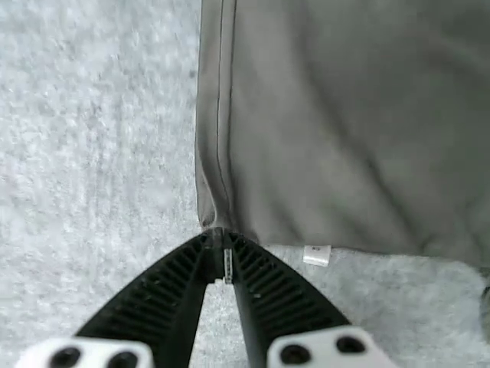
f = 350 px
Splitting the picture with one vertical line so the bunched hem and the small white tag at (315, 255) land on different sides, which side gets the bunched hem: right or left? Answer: left
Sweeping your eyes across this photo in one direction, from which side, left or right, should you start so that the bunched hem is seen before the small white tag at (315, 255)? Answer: left
